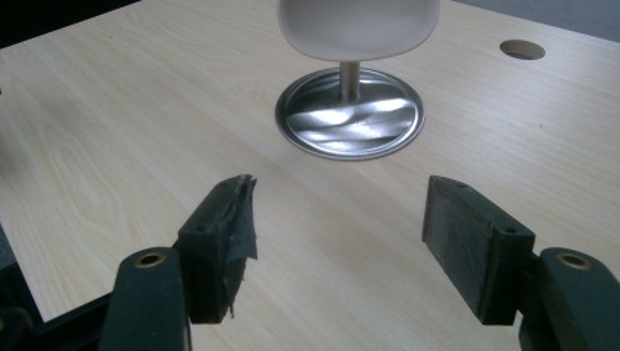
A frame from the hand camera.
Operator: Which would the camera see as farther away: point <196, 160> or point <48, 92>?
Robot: Point <48, 92>.
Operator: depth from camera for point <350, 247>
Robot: 0.223 meters.
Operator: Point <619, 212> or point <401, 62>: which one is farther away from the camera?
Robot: Point <401, 62>.
